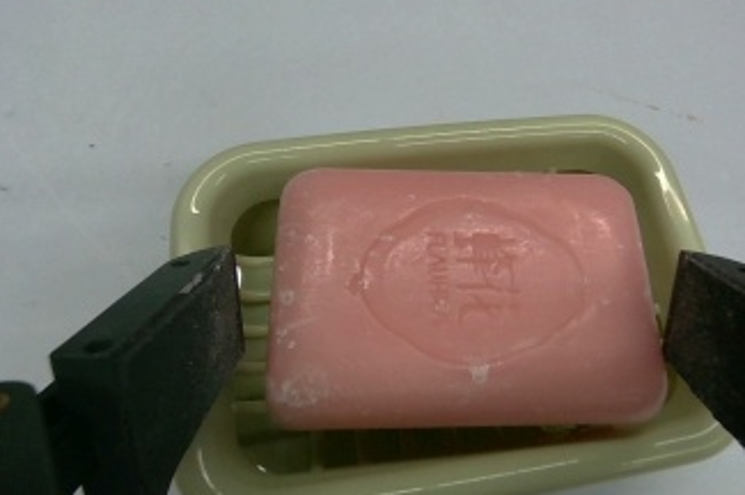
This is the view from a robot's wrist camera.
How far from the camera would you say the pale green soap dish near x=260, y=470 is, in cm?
9.8
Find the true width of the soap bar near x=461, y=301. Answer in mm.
50
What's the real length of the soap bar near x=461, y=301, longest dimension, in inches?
2.9
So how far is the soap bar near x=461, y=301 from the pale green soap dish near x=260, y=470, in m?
0.052
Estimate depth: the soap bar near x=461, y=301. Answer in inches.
3.7
